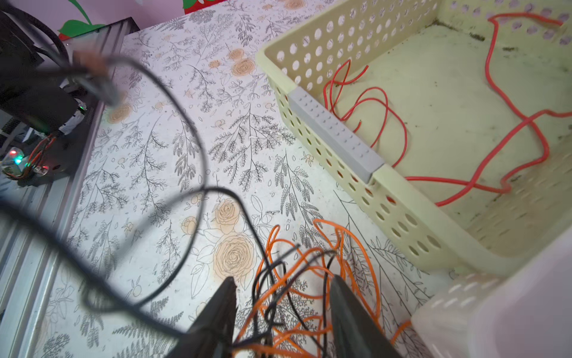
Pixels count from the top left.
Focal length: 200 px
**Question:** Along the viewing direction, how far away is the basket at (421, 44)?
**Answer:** roughly 265 millimeters

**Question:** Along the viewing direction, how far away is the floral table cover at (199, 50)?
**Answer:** roughly 358 millimeters

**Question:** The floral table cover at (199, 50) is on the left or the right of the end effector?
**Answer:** left

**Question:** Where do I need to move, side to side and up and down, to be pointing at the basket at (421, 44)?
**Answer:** 188 millimeters to the right / 112 millimeters up

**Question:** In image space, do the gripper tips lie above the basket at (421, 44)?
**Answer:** no

